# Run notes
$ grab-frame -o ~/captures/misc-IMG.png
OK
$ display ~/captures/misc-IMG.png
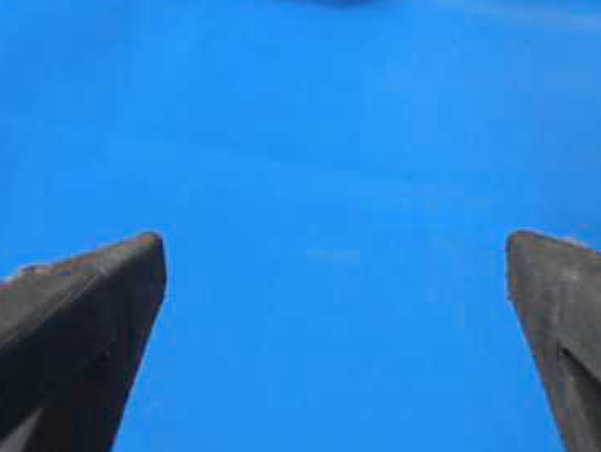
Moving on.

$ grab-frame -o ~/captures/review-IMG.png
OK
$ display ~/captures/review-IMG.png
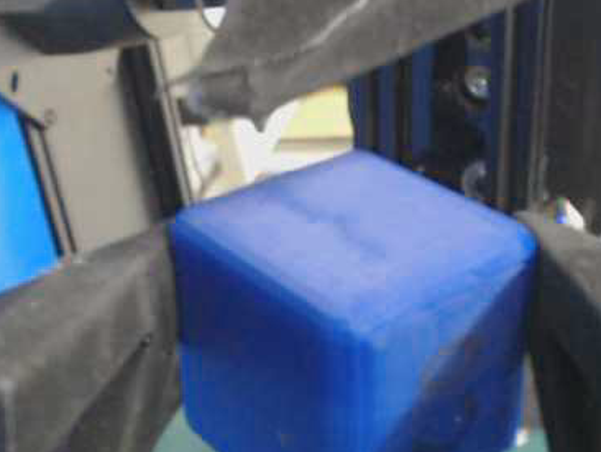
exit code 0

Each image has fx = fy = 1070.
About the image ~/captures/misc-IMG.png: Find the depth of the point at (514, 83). 66.0 centimetres.
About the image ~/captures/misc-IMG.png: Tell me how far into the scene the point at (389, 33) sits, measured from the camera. 68.0 centimetres.
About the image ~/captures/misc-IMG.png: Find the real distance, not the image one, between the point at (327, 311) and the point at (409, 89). 19.2 centimetres.
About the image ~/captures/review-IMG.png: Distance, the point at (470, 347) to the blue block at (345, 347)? 2.2 centimetres.
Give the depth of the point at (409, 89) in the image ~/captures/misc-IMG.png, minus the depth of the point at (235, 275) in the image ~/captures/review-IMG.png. 49.7 centimetres.
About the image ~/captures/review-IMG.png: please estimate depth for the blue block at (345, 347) 12.9 centimetres.
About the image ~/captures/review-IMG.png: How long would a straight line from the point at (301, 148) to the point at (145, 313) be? 218.6 centimetres.
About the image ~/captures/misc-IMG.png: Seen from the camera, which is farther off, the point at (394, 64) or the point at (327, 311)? The point at (394, 64).
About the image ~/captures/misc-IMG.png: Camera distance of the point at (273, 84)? 62.3 centimetres.
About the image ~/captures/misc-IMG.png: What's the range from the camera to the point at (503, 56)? 67.9 centimetres.
